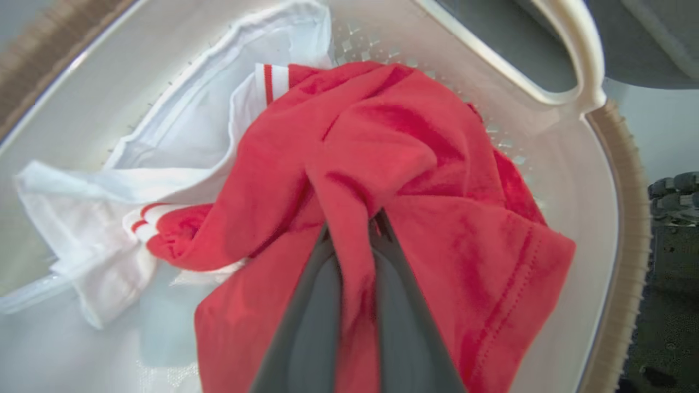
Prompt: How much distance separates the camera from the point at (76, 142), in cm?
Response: 10.7 centimeters

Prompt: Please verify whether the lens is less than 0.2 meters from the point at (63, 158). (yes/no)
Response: Yes

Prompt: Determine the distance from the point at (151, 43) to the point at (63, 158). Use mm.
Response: 63 millimeters

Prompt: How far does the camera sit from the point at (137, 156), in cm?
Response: 13.3 centimeters

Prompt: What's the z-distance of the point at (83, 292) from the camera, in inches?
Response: 4.7 inches

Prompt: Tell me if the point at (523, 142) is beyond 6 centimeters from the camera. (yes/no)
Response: Yes

